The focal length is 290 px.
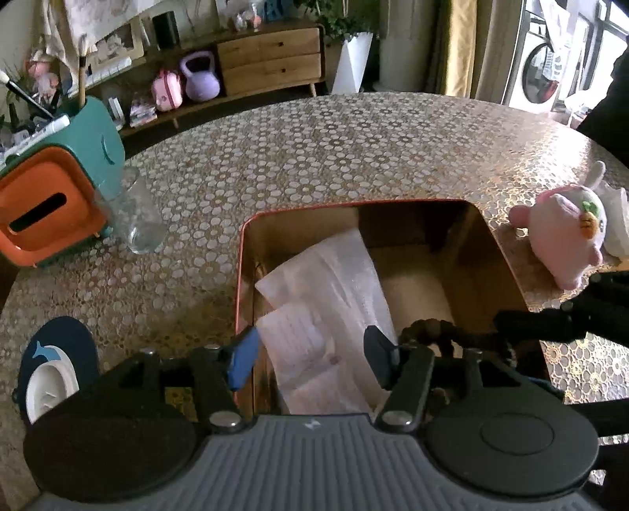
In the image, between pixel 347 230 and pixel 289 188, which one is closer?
pixel 347 230

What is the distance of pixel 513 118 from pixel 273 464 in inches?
26.25

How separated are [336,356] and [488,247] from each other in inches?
5.40

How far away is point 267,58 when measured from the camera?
3.832 feet

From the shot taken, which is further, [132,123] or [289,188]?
[132,123]

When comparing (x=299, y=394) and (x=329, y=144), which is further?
(x=329, y=144)

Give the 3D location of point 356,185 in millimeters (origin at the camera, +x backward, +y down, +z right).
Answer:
(-316, -84, 50)

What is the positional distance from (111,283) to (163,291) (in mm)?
71

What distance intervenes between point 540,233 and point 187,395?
33.9 centimetres

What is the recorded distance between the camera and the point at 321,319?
0.632 ft

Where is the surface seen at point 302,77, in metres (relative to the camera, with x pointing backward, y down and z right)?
(-1.308, -0.955, -0.047)

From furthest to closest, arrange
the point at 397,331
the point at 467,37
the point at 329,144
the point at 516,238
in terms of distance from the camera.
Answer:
the point at 467,37 → the point at 329,144 → the point at 516,238 → the point at 397,331

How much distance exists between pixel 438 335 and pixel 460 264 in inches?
3.00

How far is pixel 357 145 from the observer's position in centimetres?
36.3

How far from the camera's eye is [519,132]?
1.340 feet

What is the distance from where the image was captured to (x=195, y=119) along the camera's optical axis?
1394mm

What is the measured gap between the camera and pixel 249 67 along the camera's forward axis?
117.5cm

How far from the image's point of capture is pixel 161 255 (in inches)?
10.70

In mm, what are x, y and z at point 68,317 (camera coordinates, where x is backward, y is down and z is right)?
(-228, 59, -257)

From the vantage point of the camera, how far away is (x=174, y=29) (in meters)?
1.059

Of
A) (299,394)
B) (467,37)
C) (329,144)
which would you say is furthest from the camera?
(467,37)

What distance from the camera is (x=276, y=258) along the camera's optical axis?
0.240 meters

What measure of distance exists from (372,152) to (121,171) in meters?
0.298
